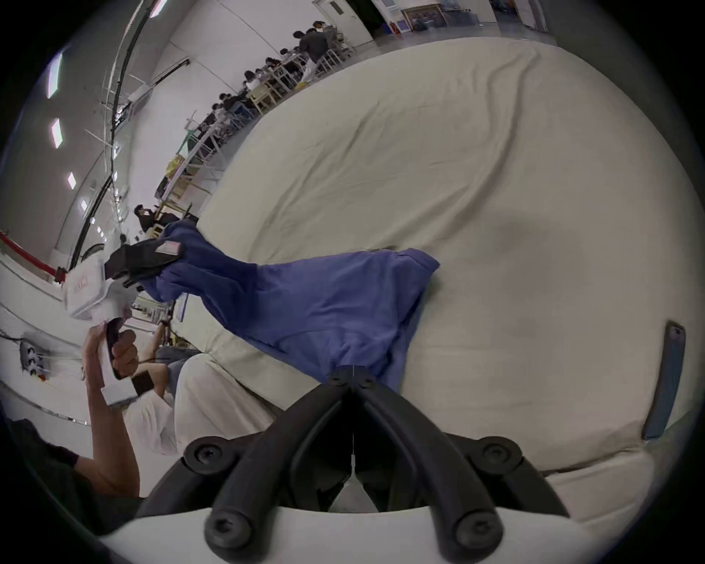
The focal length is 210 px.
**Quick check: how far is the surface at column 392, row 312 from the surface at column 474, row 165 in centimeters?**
25

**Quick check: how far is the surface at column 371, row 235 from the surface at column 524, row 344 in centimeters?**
24

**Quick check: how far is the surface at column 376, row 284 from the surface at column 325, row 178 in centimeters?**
32

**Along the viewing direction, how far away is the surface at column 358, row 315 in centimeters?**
17

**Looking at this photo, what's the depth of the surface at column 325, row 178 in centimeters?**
39

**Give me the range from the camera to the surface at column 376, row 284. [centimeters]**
17

